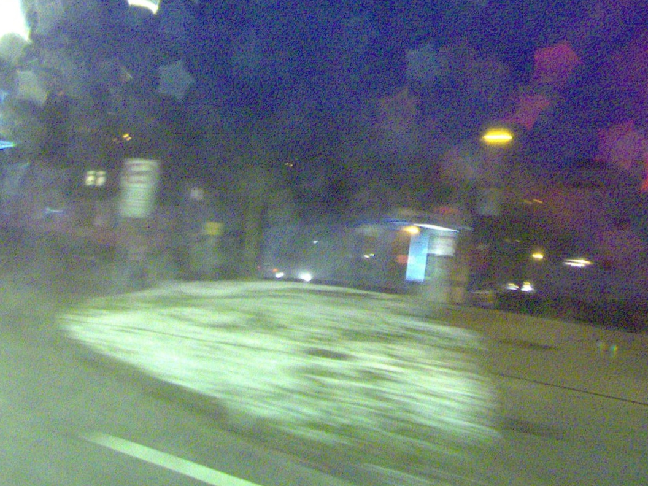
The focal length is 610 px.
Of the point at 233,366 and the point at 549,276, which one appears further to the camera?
the point at 549,276

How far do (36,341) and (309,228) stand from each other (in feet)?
54.4

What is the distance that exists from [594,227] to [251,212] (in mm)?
29542

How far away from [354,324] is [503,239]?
30.3 meters

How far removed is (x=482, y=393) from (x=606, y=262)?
42740mm

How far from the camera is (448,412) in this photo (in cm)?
705

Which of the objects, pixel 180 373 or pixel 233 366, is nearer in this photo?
pixel 180 373

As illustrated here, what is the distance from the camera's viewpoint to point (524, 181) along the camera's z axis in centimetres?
4032

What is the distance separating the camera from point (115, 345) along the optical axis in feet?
29.6

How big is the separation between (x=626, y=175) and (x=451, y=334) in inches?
1538

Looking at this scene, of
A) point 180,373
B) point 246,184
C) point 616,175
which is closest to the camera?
point 180,373

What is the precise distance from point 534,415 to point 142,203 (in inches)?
439

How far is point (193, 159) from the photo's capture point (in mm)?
15826

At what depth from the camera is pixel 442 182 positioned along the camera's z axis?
80.1m

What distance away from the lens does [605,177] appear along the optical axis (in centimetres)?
5049

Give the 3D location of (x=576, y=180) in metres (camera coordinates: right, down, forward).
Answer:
(19.29, -4.59, 50.98)

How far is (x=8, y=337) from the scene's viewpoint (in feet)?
31.2

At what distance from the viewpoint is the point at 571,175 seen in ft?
168

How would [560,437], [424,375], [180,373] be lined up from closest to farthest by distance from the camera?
[560,437] < [180,373] < [424,375]

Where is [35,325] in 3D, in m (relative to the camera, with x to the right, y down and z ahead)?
(-5.87, 1.61, 11.59)

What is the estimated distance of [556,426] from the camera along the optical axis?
7066mm

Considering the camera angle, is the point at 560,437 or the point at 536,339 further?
the point at 536,339

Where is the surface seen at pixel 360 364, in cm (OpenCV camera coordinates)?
(50, 171, 893)
